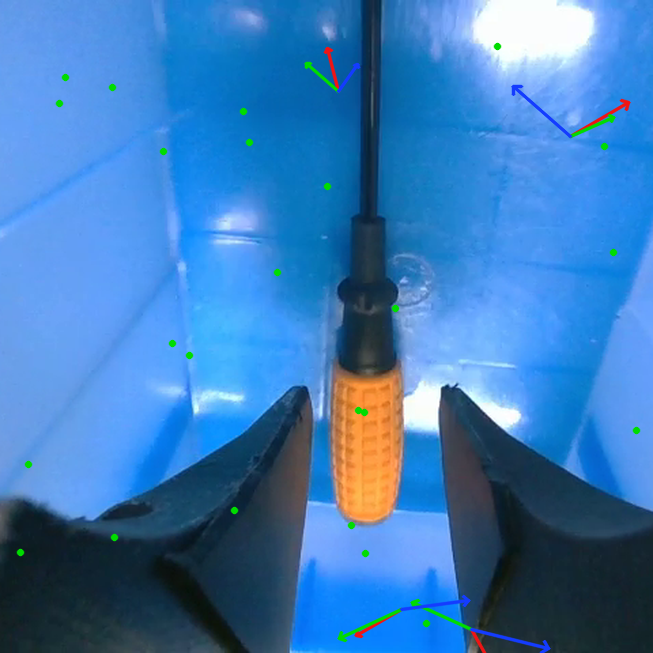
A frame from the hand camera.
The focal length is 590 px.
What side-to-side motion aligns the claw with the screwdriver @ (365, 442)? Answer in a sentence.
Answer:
Lining my fingers up with the screwdriver @ (365, 442) takes a sideways move of 4 mm left.
